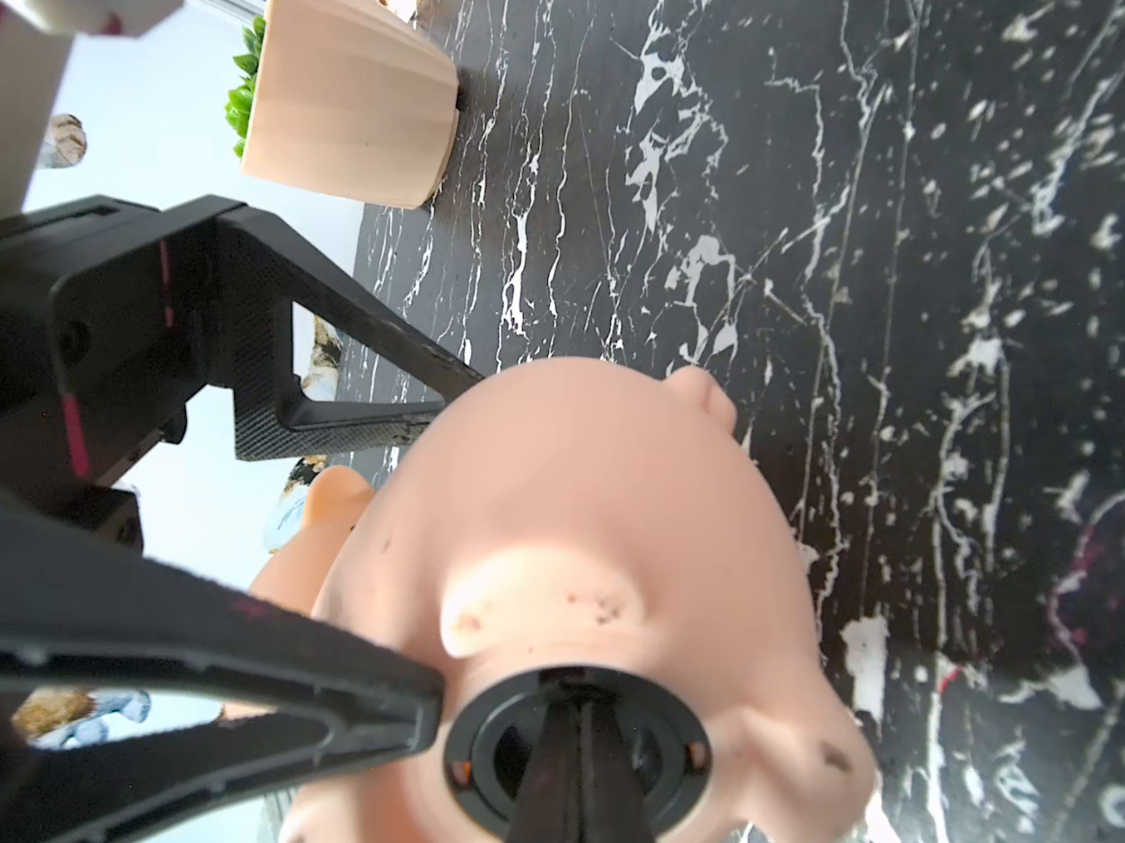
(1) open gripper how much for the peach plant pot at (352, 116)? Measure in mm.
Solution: I'd say 119 millimeters.
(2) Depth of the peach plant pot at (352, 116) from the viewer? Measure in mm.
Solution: 346 millimeters or so.
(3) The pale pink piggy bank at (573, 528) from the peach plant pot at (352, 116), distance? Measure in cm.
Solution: Roughly 35.5 centimeters.
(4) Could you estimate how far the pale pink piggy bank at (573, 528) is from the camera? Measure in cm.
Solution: It's 7.8 centimeters away.
